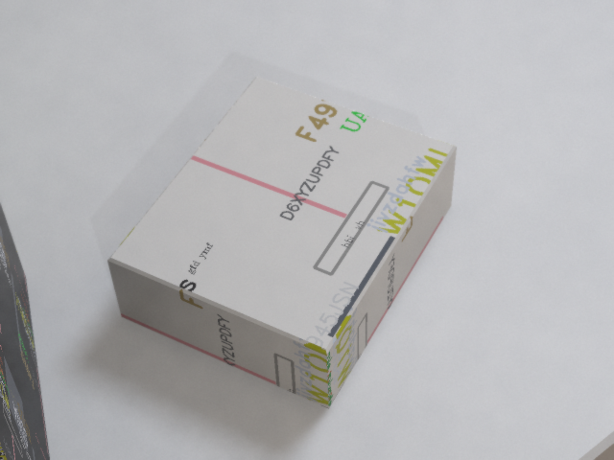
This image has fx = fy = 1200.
Q: camera to point (x=318, y=350) distance pls
No need to be exact. Answer in a sentence.
A: Point (x=318, y=350) has a depth from the camera of 31 cm.
Q: checking depth order, point (x=482, y=199) or point (x=36, y=445) nearer the camera? Answer in a sentence.
A: Comparing how far point (x=482, y=199) and point (x=36, y=445) are from the camera, the nearer is point (x=36, y=445).
Q: Estimate depth: point (x=342, y=294). No need to be exact. Answer in a sentence.
A: The z-distance from the camera to point (x=342, y=294) is 32 cm.
Q: What distance separates the box seen at (x=286, y=238) from the camera? No need to be exact. Answer in a sentence.
A: Along the camera's viewing axis, the box seen at (x=286, y=238) is 33 cm out.
Q: distance the box seen at (x=286, y=238) and point (x=482, y=199)
No need to be exact. Answer in a sentence.
A: Taking depth into account, the box seen at (x=286, y=238) and point (x=482, y=199) are 8 cm apart.
Q: Point (x=242, y=240) is how far from point (x=216, y=356)? No need to be exact. Answer in a sentence.
A: distance from point (x=216, y=356) to point (x=242, y=240) is roughly 3 cm
